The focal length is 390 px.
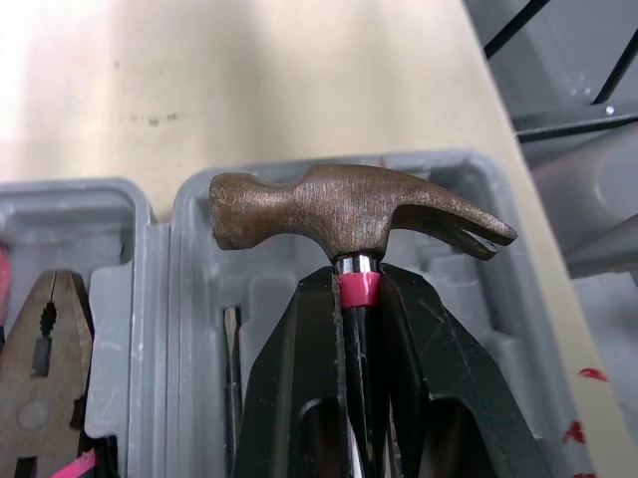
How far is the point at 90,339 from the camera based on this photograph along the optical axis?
0.388ft

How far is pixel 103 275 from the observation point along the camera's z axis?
0.124 m

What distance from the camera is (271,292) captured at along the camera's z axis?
126 millimetres

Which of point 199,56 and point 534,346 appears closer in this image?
point 534,346

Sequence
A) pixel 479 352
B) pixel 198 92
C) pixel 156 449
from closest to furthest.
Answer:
pixel 479 352
pixel 156 449
pixel 198 92

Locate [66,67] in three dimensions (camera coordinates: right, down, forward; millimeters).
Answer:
(-112, -78, 169)

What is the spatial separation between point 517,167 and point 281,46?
112mm

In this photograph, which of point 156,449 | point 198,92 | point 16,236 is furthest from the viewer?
point 198,92

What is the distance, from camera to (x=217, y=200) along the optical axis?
9.7 cm

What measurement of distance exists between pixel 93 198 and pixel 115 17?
0.333 ft

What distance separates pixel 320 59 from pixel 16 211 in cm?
13.0

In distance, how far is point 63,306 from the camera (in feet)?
0.396

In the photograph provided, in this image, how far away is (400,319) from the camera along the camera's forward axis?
0.073 m

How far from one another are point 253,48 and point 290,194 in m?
0.107

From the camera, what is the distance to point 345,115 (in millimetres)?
160

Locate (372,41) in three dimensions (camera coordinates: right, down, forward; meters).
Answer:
(0.023, -0.090, 0.173)

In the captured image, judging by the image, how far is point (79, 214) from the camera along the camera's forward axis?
5.28 inches

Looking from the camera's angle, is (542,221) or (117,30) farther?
(117,30)

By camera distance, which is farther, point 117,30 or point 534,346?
point 117,30

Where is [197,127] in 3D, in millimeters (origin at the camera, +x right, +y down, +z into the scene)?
(-50, -47, 158)

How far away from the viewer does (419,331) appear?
0.225 ft

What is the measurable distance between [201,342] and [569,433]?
109mm

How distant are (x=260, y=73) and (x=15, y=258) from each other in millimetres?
116
